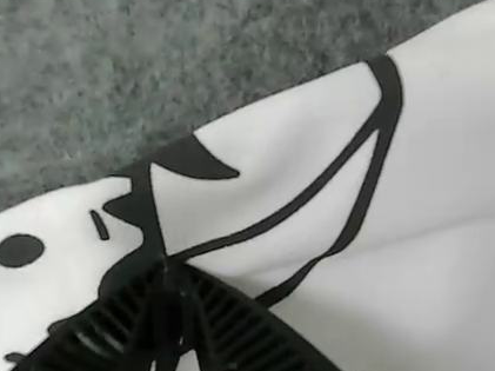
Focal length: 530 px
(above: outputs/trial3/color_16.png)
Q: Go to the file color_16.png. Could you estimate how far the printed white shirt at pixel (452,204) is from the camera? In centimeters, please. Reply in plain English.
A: I'd estimate 11.9 centimetres.
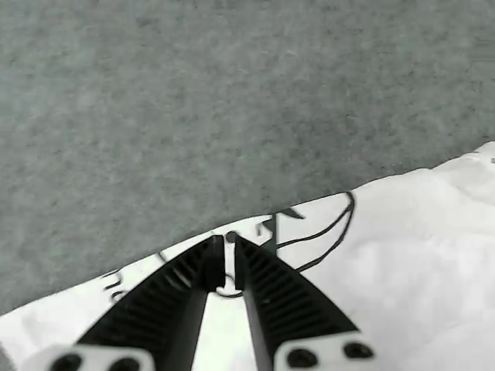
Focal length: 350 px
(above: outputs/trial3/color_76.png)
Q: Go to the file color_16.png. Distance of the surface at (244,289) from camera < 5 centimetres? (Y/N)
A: N
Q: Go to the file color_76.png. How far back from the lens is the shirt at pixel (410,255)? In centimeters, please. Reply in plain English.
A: 22.8 centimetres from the camera.
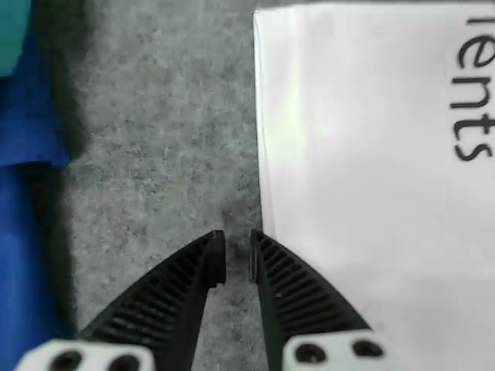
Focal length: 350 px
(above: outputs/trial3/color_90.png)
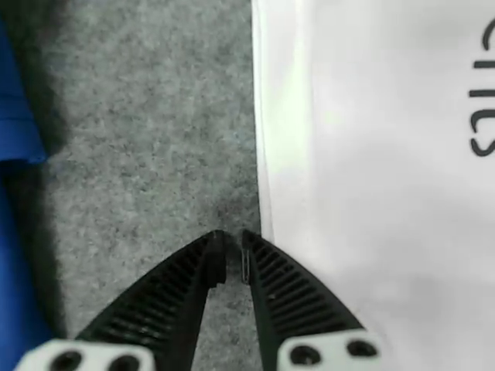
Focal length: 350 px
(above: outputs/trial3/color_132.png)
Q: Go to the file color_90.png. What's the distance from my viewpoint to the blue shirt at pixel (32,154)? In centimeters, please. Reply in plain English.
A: The camera is 12.3 centimetres from the blue shirt at pixel (32,154).
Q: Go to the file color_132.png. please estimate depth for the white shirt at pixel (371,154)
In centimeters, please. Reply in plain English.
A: Around 11.5 centimetres.
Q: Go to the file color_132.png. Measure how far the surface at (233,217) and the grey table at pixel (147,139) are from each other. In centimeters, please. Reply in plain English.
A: Around 3.9 centimetres.
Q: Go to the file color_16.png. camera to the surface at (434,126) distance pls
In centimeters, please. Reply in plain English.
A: 11.7 centimetres or so.
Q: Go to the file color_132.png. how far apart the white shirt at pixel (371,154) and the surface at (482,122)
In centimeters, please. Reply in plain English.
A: Close to 3.6 centimetres.
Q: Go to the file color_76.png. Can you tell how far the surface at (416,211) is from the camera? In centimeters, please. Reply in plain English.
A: 23.2 centimetres.
